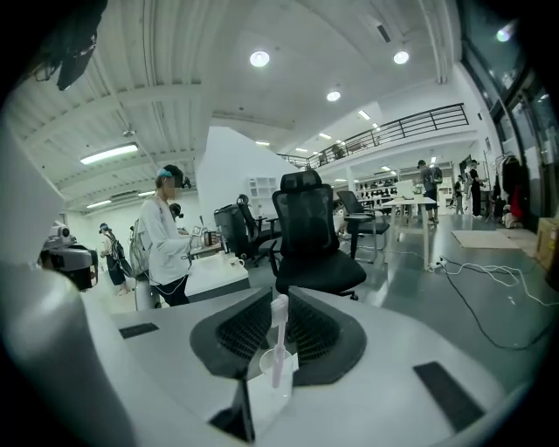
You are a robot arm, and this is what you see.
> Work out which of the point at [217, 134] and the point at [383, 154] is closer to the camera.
the point at [217, 134]
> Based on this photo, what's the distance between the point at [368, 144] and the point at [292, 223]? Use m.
5.52 meters
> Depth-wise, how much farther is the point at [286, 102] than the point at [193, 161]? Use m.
1.79 meters
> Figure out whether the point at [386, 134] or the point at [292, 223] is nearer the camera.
the point at [292, 223]
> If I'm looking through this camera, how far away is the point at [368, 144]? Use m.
4.20 meters
